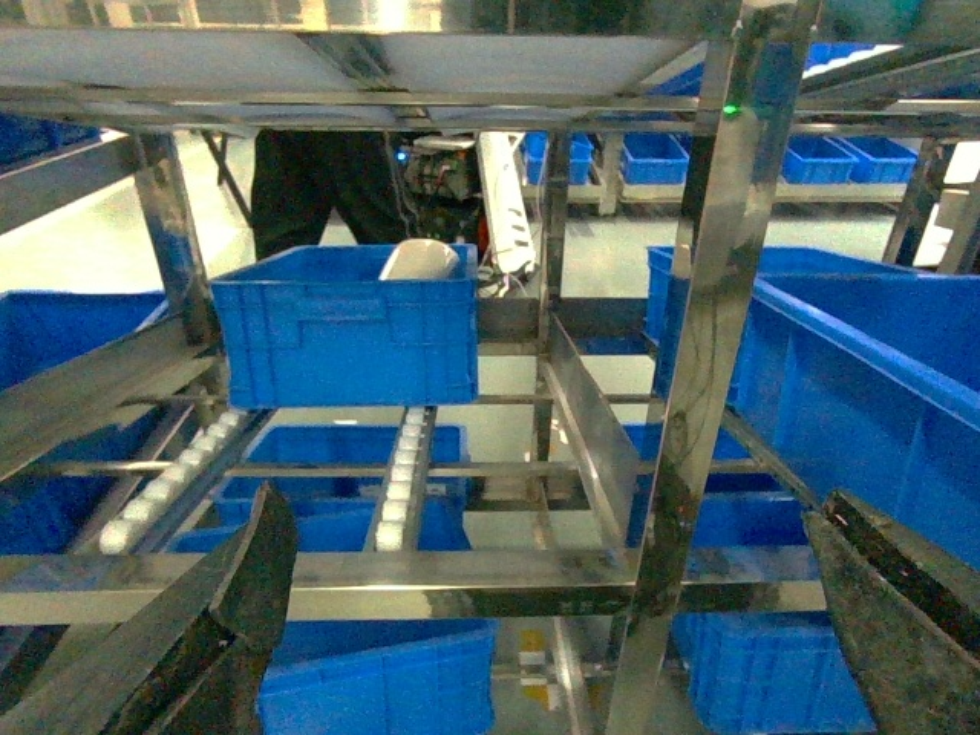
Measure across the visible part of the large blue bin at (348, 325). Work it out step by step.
Actual size ≈ 30.4 cm
Edges: (223, 328), (476, 323)
Apparent size = √((476 - 223)² + (328 - 323)²) = 253 px
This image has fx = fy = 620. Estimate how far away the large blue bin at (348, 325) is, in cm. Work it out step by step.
Distance from the camera = focal length · actual size / apparent size = 620 · 30.4 / 253 = 74.5 cm
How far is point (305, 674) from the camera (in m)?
0.684
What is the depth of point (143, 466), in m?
0.744
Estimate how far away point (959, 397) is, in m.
0.388
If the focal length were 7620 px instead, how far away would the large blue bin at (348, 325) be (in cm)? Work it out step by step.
Distance from the camera = focal length · actual size / apparent size = 7620 · 30.4 / 253 = 915.6 cm
